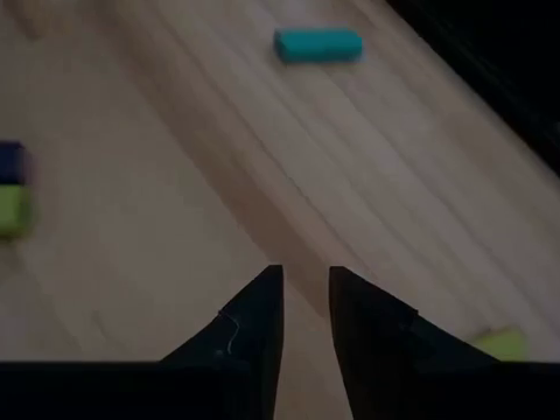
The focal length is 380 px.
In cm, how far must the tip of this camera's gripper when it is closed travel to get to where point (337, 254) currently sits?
14.2

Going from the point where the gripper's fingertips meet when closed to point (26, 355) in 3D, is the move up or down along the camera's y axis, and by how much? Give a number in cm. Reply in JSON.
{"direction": "down", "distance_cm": 5.1}

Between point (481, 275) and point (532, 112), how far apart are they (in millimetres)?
179

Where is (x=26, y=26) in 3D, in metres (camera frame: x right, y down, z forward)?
(-0.175, -0.127, 0.255)

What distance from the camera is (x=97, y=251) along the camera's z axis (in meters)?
0.207

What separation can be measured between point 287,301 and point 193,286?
0.056 m

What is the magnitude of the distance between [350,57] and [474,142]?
0.429 feet

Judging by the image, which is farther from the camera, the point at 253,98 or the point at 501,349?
the point at 253,98

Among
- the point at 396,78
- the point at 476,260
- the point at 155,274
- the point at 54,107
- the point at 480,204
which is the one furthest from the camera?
the point at 396,78

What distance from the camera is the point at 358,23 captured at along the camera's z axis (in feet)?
1.175

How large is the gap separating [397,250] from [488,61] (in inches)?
8.85

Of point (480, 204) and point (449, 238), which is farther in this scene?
point (480, 204)

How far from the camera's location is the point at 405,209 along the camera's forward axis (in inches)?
11.00

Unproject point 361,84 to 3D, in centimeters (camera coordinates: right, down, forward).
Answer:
(6.9, -10.6, 32.3)

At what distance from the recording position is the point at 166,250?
0.218 m

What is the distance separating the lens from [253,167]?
0.847 feet

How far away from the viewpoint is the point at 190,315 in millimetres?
206

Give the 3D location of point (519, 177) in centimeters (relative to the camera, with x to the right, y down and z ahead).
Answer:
(20.7, -2.8, 33.0)

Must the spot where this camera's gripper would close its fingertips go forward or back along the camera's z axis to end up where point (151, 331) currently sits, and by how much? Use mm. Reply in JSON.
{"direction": "forward", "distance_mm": 88}

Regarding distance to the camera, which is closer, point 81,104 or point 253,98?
point 81,104

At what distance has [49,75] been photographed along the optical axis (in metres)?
0.244

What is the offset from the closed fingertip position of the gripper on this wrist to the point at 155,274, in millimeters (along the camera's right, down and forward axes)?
(-78, 17, 101)

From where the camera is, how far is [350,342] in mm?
81

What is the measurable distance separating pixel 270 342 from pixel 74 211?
190 mm

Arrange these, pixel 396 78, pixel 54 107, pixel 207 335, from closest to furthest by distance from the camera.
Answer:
pixel 207 335, pixel 54 107, pixel 396 78

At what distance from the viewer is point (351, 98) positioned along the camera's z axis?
0.313 m

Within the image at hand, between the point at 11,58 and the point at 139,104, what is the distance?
8.6 cm
